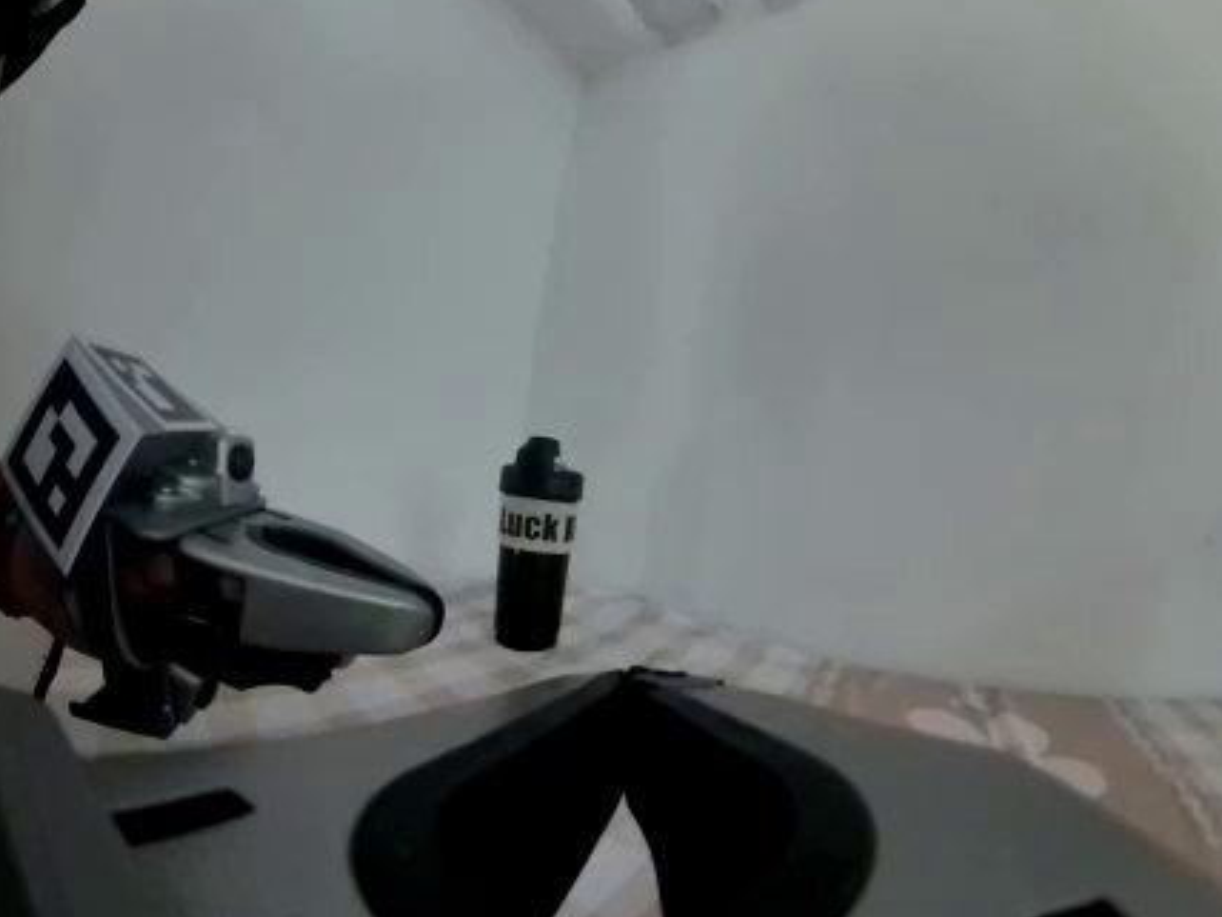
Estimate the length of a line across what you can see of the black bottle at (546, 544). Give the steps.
Actual size ≈ 7.1 cm
Endpoints: (500, 542), (572, 546)
Apparent size = √((572 - 500)² + (546 - 542)²) = 72 px
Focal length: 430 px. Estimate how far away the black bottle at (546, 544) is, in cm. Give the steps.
Distance from the camera = focal length × actual size / apparent size = 430 × 7.1 / 72 = 42.4 cm
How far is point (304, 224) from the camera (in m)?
0.456
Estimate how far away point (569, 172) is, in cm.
79.8
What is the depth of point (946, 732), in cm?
27.9
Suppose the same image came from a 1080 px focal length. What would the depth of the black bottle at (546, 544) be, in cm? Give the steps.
Distance from the camera = focal length × actual size / apparent size = 1080 × 7.1 / 72 = 106.5 cm
